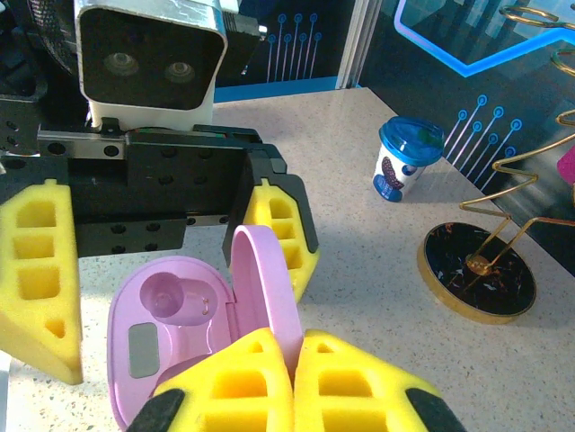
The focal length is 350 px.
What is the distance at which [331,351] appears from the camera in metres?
0.079

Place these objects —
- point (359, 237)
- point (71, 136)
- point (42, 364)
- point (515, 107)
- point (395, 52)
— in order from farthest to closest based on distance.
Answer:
1. point (395, 52)
2. point (515, 107)
3. point (359, 237)
4. point (71, 136)
5. point (42, 364)

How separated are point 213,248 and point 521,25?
547 millimetres

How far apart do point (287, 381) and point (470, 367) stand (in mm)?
415

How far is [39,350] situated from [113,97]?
3.24 inches

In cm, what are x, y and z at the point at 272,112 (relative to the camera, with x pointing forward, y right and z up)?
(70.5, -3.2, 21.5)

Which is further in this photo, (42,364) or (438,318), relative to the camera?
(438,318)

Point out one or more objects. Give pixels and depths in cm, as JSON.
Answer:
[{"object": "upright lid", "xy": [265, 279], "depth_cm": 9.1}]

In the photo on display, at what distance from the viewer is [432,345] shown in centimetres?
41.0

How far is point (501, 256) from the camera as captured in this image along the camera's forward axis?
19.34 inches

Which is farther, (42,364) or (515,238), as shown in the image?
(515,238)

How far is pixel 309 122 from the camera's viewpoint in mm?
695

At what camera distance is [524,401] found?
380mm

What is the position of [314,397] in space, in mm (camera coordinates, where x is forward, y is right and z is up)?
(60, 5, -31)

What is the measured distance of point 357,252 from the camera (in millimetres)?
490

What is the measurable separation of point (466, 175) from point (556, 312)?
27.7cm

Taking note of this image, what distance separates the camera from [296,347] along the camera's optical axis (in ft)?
0.268

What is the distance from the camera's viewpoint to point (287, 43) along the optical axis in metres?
0.755
